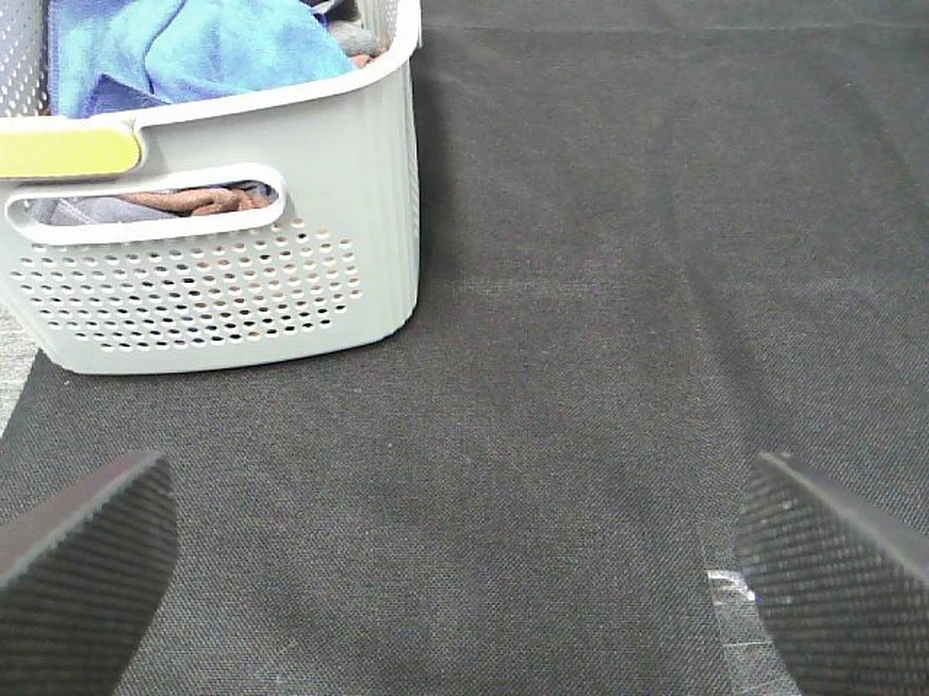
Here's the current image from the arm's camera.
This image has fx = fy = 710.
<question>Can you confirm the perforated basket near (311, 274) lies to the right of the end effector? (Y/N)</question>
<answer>N</answer>
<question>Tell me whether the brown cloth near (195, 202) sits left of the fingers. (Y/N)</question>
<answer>Y</answer>
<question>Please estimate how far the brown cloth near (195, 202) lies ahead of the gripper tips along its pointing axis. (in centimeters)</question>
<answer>35.5 centimeters forward.</answer>
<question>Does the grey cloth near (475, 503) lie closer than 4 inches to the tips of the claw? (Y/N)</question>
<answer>N</answer>
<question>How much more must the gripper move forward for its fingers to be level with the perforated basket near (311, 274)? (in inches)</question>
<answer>Approx. 10.6 inches.</answer>
